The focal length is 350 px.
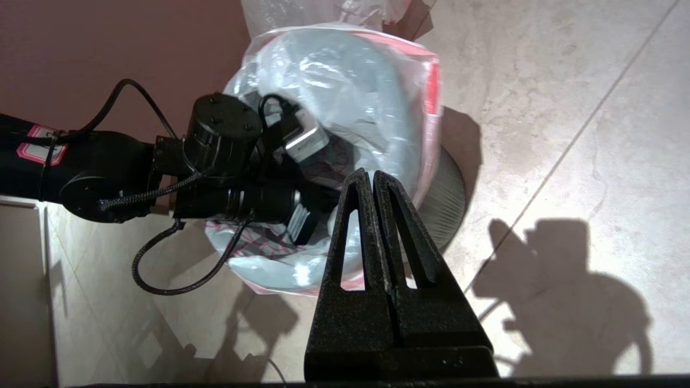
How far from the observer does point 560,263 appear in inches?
16.74

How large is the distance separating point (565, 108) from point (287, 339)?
1.865ft

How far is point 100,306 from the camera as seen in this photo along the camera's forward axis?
939 mm

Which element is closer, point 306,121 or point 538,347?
point 306,121

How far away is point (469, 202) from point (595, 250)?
0.522ft

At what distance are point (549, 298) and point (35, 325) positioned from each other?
4.434ft

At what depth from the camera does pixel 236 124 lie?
0.923ft

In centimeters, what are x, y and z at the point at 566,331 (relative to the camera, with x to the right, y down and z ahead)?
(26.7, 16.3, 41.3)

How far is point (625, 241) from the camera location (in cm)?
39.5

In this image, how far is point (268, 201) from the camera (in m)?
0.312

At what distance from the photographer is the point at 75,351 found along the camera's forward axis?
0.969 metres

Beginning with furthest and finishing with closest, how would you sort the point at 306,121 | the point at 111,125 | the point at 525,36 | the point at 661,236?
the point at 111,125 > the point at 525,36 > the point at 661,236 > the point at 306,121

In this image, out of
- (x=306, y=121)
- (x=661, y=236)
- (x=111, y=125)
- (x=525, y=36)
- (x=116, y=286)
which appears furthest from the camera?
(x=116, y=286)

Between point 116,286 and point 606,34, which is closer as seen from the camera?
point 606,34

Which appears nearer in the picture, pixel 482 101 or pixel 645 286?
pixel 645 286

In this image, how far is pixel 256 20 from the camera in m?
0.673

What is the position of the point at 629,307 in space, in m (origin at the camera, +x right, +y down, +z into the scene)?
(0.320, 0.126, 0.385)

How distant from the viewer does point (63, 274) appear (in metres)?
1.070

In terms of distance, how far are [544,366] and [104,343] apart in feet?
3.344

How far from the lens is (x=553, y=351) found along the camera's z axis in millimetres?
417

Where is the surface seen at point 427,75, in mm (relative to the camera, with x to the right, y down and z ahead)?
(65, -96, 275)

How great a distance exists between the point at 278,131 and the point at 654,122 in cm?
43.1

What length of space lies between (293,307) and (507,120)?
0.468 m
